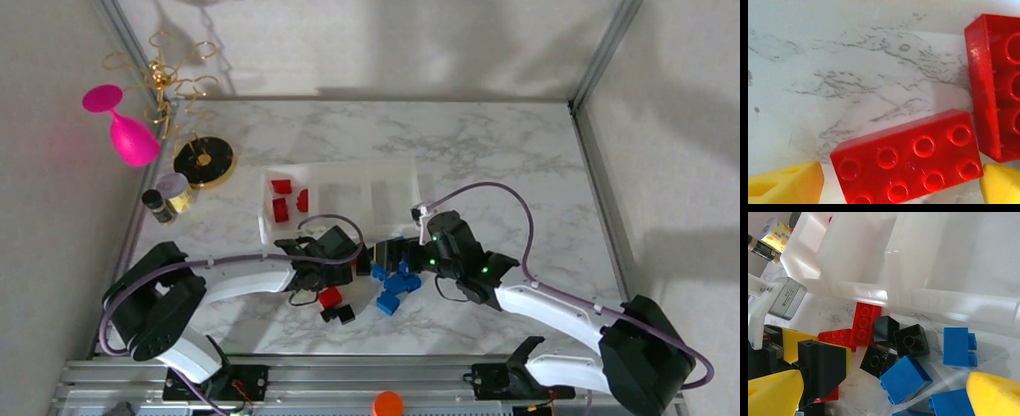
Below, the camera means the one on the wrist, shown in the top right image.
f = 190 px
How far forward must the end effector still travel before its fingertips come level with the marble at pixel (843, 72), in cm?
2.4 centimetres
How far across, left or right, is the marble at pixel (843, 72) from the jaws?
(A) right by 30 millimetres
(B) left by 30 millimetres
(B) left by 30 millimetres
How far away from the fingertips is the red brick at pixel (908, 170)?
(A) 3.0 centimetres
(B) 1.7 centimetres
(B) 1.7 centimetres
